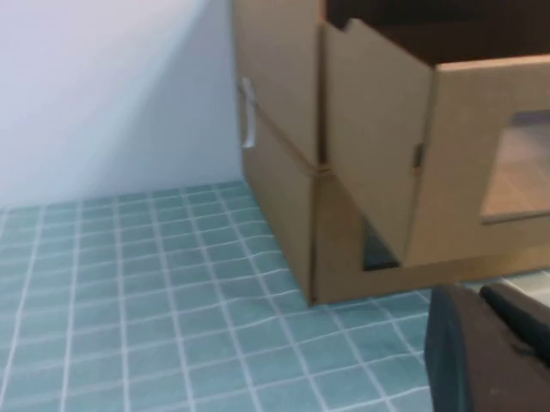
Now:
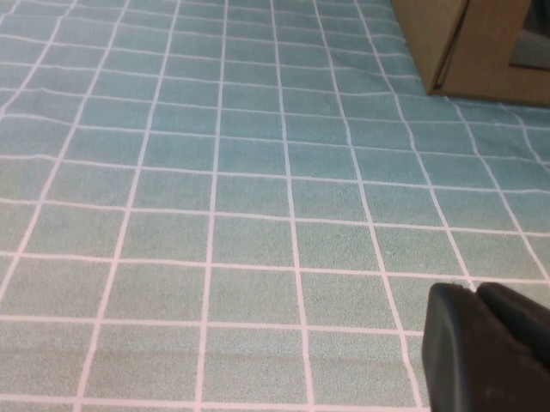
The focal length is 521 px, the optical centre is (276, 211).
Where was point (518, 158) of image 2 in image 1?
[394, 355]
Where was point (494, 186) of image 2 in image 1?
[380, 395]
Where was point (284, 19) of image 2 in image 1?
[173, 260]
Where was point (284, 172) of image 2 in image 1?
out of view
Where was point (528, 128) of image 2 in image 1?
[397, 320]
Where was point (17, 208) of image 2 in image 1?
out of view
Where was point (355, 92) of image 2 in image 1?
[246, 323]
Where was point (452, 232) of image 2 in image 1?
out of view
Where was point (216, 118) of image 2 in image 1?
[123, 392]
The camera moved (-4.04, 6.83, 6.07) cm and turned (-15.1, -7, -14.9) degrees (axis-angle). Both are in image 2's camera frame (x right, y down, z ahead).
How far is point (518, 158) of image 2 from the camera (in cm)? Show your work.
Match in image 1: (394, 355)
Lens distortion: small
Without the rotation = (394, 355) rotated by (15.1, 7, 14.9) degrees = (432, 251)
Disparity in y = 251 - 158 = 93 px
Pixels from centre = 251 - 211 = 40 px
Depth = (focal length · move down - pixels from centre · move ahead) / disparity = (521 · 6.83 - 40 · 6.07) / 93 = (3558.43 - 242.8) / 93 = 3315.63 / 93 = 35.7 cm
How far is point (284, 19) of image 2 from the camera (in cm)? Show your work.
Match in image 1: (173, 260)
Lens distortion: small
Without the rotation = (173, 260) rotated by (15.1, 7, 14.9) degrees = (245, 103)
Disparity in y = 103 - 19 = 84 px
Pixels from centre = 103 - 211 = -108 px
Depth = (focal length · move down - pixels from centre · move ahead) / disparity = (521 · 6.83 - (-108) · 6.07) / 84 = (3558.43 - (-655.56)) / 84 = 4213.99 / 84 = 50.2 cm
